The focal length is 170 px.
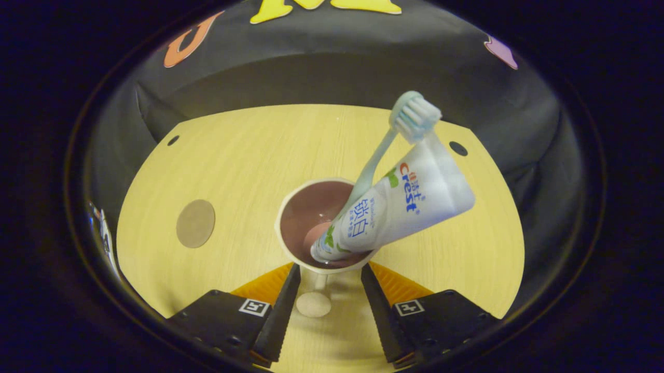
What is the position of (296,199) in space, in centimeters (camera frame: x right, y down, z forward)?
(-2.8, 0.7, 12.5)

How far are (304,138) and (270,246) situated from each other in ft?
0.781

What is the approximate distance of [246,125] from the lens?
1.172 feet

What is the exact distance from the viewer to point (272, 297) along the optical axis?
78 millimetres

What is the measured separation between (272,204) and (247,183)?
68 mm

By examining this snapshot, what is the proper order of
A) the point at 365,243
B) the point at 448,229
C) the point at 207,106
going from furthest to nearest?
the point at 207,106 > the point at 448,229 > the point at 365,243

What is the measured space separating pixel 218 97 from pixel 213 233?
1.538 feet

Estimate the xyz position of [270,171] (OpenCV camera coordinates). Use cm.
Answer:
(-10.7, -3.8, 26.5)

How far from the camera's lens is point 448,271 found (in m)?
0.167

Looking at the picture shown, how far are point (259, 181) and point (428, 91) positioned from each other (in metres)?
0.459

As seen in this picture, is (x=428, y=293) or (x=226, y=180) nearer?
(x=428, y=293)

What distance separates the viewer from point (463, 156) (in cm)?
29.5

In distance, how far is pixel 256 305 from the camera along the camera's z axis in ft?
0.198

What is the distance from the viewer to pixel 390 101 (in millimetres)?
367

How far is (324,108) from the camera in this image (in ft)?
1.305

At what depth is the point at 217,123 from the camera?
38.4 cm

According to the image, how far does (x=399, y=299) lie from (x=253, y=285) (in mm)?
97

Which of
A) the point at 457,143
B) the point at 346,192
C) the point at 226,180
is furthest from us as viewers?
the point at 457,143

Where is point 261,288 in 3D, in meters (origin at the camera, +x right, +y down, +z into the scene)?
(-0.049, 0.075, 0.087)

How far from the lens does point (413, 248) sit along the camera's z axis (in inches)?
7.56

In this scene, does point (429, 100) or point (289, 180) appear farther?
point (429, 100)

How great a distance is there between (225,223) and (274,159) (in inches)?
5.94
